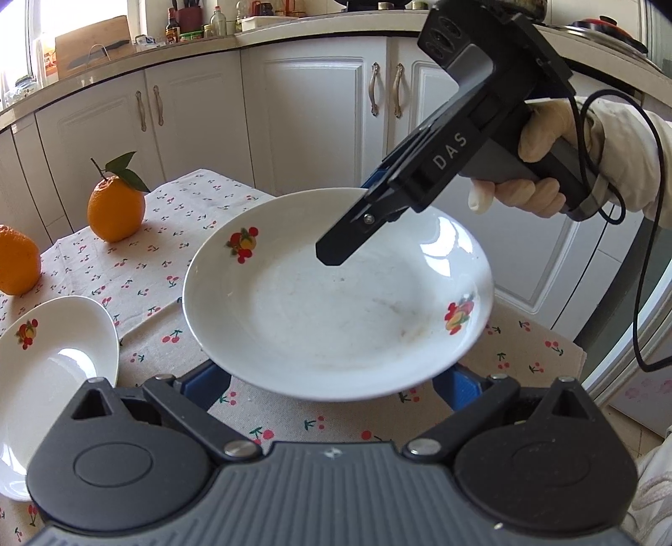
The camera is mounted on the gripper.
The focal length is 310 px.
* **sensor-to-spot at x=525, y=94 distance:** 0.12 m.
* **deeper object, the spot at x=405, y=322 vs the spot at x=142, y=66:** The spot at x=142, y=66.
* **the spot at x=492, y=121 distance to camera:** 0.12 m.
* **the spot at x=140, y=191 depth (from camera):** 0.33 m.
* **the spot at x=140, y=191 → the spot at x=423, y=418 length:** 0.39 m.
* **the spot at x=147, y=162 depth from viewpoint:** 0.87 m.
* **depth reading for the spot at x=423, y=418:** 0.17 m.
